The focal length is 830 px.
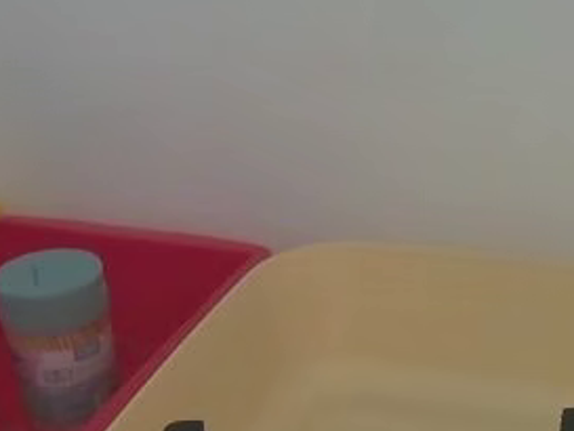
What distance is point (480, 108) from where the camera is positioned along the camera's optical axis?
1.347 ft

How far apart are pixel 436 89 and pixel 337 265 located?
0.101 metres

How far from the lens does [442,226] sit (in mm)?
441

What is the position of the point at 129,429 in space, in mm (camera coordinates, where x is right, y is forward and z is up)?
(-54, 283, -74)

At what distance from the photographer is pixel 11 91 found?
1.659 feet

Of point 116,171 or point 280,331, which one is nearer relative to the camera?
point 280,331

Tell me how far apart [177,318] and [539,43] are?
9.23 inches

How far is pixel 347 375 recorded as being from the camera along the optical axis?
0.429 meters

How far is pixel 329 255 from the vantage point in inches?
16.48

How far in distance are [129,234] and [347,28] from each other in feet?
0.525

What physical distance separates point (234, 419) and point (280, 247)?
0.135 meters

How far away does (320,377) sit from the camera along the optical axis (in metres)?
0.429

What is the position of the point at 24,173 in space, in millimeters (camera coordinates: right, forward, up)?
(-161, 525, 25)

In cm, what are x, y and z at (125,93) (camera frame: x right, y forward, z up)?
(-9.0, 48.2, 6.8)

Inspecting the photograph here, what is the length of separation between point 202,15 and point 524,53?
0.169 meters

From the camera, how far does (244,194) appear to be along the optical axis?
0.480 metres

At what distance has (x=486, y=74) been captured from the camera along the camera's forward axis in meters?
0.404

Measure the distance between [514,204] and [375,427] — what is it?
5.29 inches

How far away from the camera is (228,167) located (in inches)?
18.82

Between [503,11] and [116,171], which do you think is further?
[116,171]
